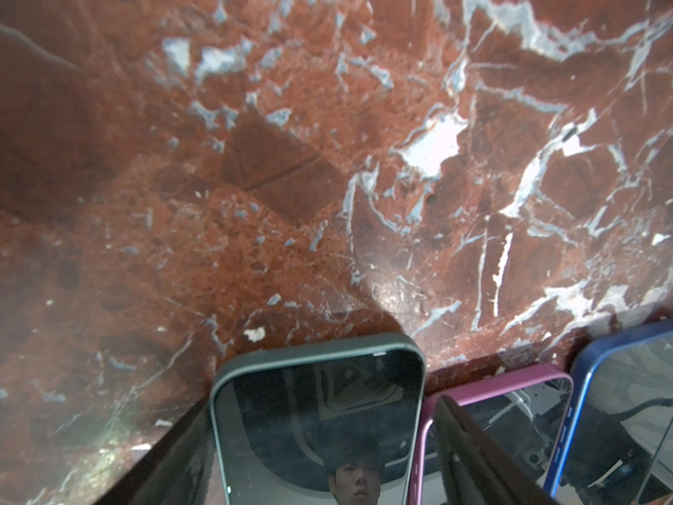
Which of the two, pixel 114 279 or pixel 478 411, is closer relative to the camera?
pixel 114 279

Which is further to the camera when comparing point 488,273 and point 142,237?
point 488,273

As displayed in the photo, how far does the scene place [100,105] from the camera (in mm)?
62

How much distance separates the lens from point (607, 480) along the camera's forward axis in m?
0.167

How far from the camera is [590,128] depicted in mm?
100

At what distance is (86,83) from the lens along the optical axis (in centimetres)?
6.0

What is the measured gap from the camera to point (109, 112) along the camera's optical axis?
63 millimetres

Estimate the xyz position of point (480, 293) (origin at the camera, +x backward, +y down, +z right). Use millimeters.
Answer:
(-111, 15, 55)

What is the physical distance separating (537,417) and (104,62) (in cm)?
18.7

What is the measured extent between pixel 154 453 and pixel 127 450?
0.123 ft

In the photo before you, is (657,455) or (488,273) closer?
(488,273)

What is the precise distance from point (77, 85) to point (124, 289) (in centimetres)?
4.7

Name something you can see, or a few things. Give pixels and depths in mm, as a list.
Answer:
- pink-cased phone (503, 388): 114 mm
- grey-green case (315, 436): 97 mm

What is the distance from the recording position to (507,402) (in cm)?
11.7

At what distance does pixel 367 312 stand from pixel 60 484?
113mm

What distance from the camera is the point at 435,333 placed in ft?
0.364

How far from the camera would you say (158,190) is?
7.0 cm

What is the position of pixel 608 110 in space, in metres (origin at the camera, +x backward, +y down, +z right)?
(-0.100, -0.045, 0.092)
